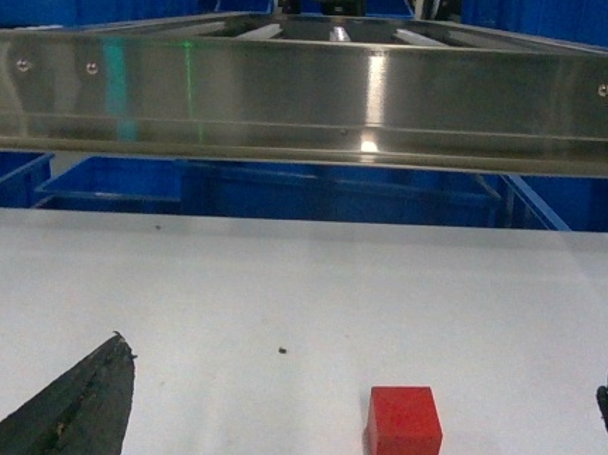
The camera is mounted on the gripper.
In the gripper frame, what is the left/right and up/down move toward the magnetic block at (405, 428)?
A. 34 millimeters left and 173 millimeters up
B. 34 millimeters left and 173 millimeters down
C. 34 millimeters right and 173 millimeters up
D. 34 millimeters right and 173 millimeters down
D
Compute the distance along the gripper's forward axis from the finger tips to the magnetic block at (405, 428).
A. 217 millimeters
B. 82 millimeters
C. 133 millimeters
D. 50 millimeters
C
